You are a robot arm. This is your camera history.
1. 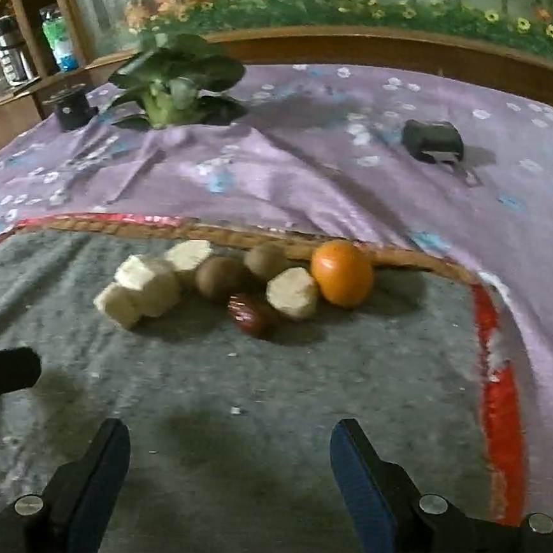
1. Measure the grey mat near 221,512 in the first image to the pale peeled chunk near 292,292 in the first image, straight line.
About 0.107 m, straight-line.
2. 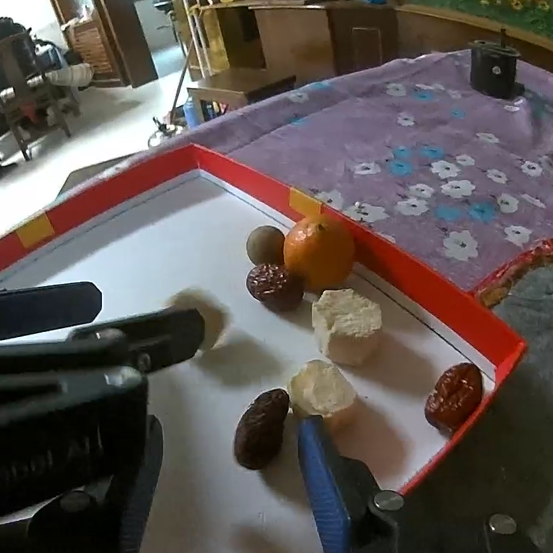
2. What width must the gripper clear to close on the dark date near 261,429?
Maybe 0.016 m.
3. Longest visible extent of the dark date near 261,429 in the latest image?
That's around 0.029 m.
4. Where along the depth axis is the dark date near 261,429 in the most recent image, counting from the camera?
About 0.130 m from the camera.
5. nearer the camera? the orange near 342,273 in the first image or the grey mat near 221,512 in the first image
The grey mat is in front.
